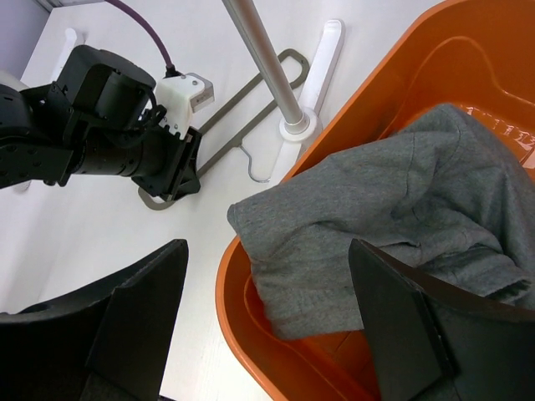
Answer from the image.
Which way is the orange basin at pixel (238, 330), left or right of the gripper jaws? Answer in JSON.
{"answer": "left"}
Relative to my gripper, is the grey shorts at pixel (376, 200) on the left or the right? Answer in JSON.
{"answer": "right"}
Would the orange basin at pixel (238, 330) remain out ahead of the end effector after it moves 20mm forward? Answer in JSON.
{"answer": false}
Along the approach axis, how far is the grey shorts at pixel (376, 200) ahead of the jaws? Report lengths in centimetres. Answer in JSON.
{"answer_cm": 7.8}
